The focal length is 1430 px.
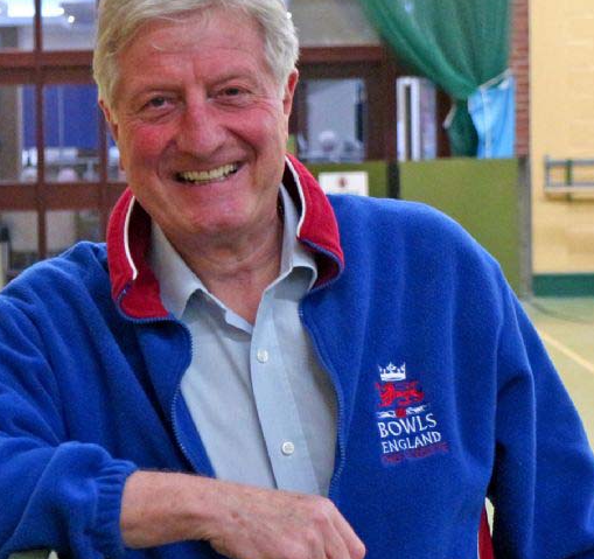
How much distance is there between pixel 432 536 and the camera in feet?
5.45

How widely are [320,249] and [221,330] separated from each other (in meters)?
0.16

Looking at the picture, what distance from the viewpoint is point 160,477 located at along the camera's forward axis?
147 centimetres

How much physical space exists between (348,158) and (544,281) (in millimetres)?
1826

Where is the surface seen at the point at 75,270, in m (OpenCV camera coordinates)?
(-0.27, -0.01, 1.75)

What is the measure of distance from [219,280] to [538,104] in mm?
9521

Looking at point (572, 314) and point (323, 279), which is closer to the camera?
point (323, 279)

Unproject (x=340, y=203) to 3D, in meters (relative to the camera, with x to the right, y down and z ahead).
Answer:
(0.06, -0.10, 1.84)

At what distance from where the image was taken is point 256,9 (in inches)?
65.7

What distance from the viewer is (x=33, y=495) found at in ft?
4.61

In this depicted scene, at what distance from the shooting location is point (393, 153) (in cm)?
1136

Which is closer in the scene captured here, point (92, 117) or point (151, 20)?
point (151, 20)

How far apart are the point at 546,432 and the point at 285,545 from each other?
19.4 inches

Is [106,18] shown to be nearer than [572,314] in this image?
Yes

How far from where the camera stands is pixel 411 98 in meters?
11.3

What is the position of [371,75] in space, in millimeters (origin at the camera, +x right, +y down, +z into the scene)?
(591, -1615, 11248)

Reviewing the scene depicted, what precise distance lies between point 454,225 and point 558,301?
9.40 m

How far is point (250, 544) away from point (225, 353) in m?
0.33

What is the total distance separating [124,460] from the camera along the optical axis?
156 cm

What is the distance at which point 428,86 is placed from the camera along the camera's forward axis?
11288 millimetres

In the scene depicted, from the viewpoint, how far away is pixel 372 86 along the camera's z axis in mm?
11268
